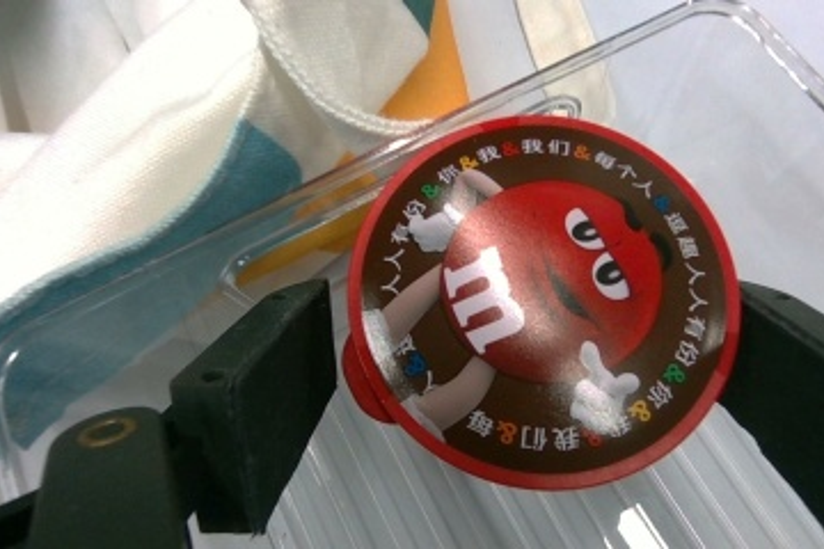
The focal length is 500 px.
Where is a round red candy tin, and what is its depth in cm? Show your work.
Location: (545, 291)
Opposite edges: (358, 249), (732, 356)
Size in the image = √((732 - 358)² + (356 - 249)²) = 389 px
Real size ≈ 6.4 cm
Distance = focal length × real size / size in the image = 500 × 6.4 / 389 = 8.2 cm
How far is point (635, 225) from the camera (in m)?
0.087
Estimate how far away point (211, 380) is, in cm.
6.4
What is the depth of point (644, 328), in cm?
8.2
